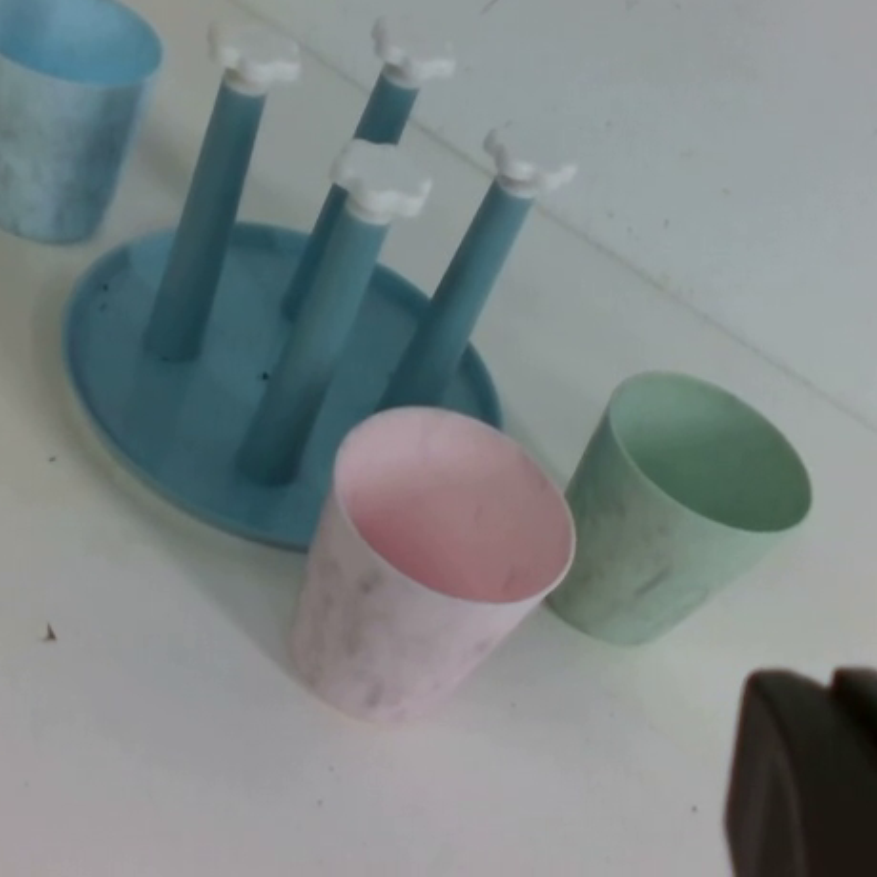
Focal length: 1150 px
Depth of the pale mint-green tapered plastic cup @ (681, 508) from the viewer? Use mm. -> roughly 380 mm
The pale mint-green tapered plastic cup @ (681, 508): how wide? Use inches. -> roughly 2.7 in
